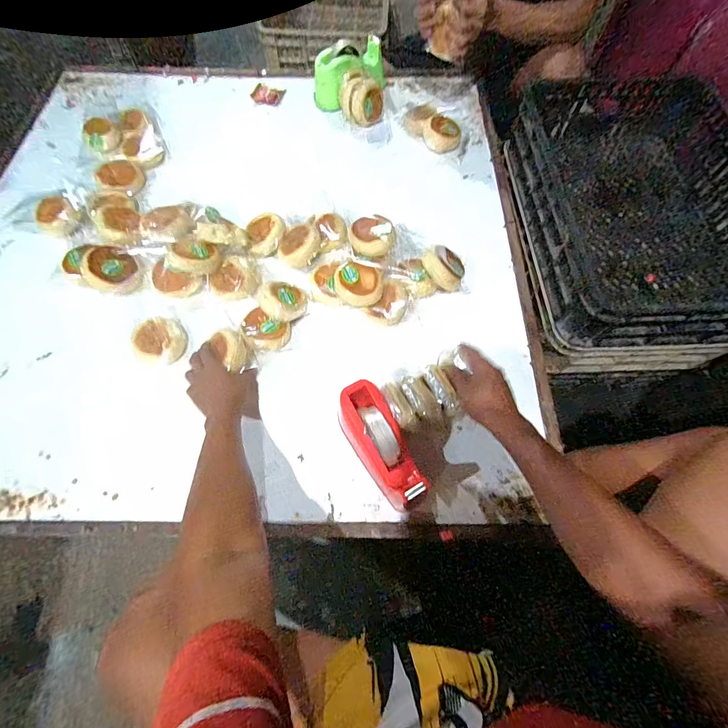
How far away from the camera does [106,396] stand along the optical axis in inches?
26.17

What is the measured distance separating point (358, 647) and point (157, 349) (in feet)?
1.861

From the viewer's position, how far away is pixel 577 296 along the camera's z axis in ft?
2.192

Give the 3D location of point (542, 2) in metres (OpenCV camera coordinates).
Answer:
(0.441, -0.890, 0.893)

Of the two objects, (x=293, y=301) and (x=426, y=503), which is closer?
(x=426, y=503)

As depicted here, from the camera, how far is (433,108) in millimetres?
1000

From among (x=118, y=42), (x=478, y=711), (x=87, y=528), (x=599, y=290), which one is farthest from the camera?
(x=118, y=42)

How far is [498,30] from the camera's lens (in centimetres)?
96.8

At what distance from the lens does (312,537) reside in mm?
541

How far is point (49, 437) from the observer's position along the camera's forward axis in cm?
60.8

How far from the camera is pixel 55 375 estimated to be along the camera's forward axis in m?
0.662

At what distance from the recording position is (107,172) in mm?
824

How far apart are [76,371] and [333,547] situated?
1.870 feet

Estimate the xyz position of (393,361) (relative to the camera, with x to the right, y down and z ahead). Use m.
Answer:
(0.054, -0.004, 0.674)

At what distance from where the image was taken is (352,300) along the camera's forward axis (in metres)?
0.683

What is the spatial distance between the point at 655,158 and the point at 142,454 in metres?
1.279

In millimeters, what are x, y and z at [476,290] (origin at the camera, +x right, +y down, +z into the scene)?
(226, -148, 728)

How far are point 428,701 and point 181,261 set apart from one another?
75.7 centimetres

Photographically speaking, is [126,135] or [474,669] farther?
[126,135]

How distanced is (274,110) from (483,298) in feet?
2.641

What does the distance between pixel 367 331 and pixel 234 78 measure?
36.68 inches

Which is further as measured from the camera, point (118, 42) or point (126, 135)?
point (118, 42)

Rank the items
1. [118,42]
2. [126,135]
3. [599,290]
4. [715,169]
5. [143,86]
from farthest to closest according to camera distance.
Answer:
[118,42]
[143,86]
[126,135]
[715,169]
[599,290]
